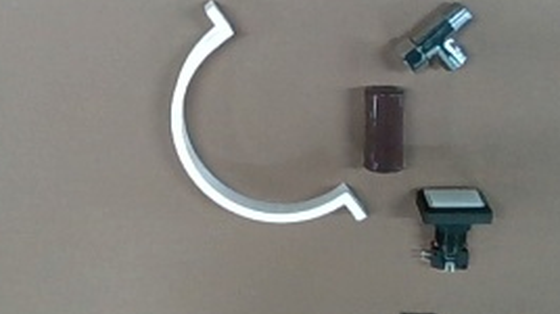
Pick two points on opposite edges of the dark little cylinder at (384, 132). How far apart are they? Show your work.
Physical size: about 6.5 cm
Edges: (384, 86), (384, 172)
Size in the image = 172 - 86 = 86 px
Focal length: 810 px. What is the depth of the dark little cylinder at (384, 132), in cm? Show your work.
Depth = focal length * physical size / size in the image = 810 * 6.5 / 86 = 61.2 cm
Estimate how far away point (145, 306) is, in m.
0.660
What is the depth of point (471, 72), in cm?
61.2
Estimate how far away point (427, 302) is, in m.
0.647
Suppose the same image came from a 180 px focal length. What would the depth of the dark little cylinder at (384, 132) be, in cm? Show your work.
Depth = focal length * physical size / size in the image = 180 * 6.5 / 86 = 13.6 cm
